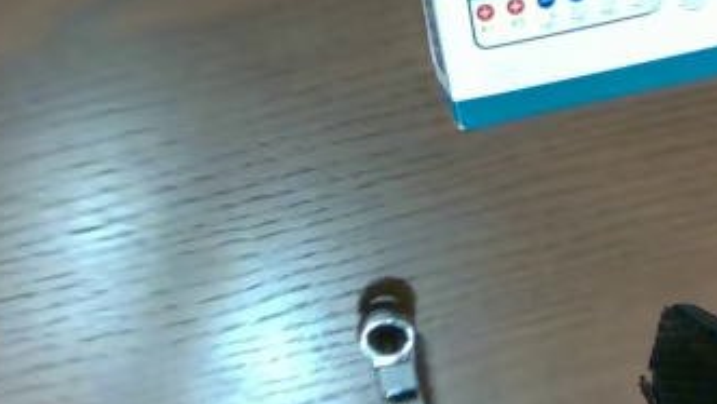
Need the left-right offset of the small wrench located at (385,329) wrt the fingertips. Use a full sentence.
To be in line with the small wrench located at (385,329), the fingertips should slide 2.1 centimetres right.
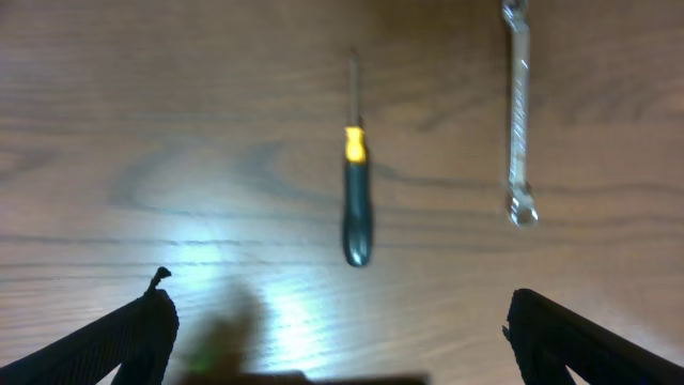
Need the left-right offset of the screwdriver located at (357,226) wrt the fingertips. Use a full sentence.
To be in line with the screwdriver located at (357,226), the fingertips should slide 1.2 centimetres right.
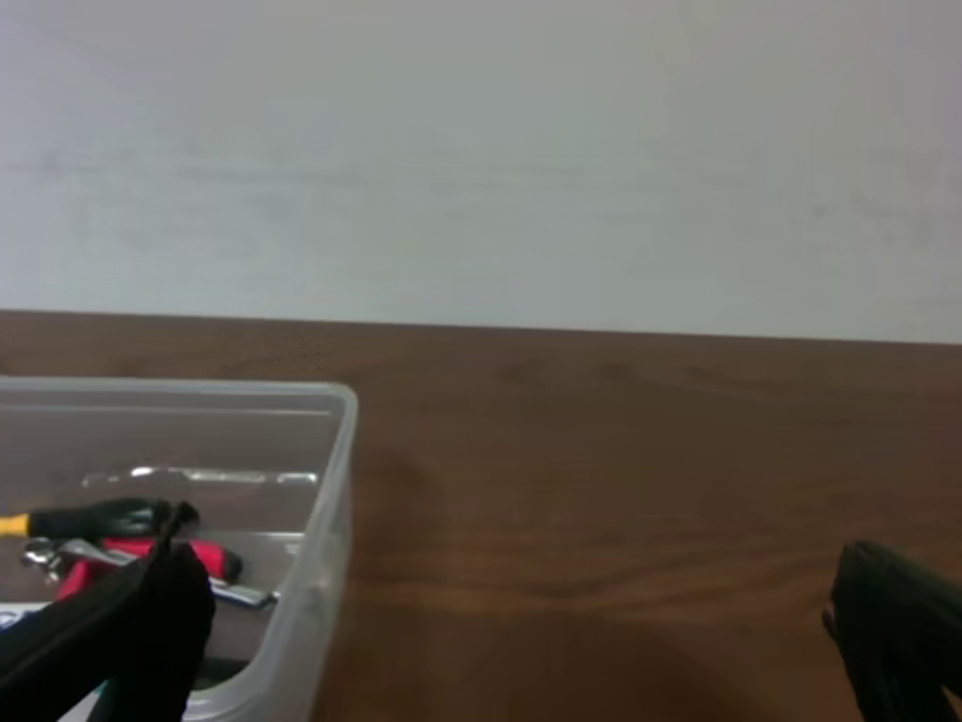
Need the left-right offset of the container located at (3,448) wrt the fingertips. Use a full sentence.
To be in line with the container located at (3,448), the fingertips should slide 28.0 centimetres left.
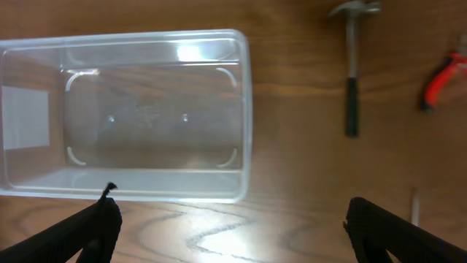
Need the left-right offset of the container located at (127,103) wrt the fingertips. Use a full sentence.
To be in line with the container located at (127,103), the fingertips should slide 16.4 centimetres left.
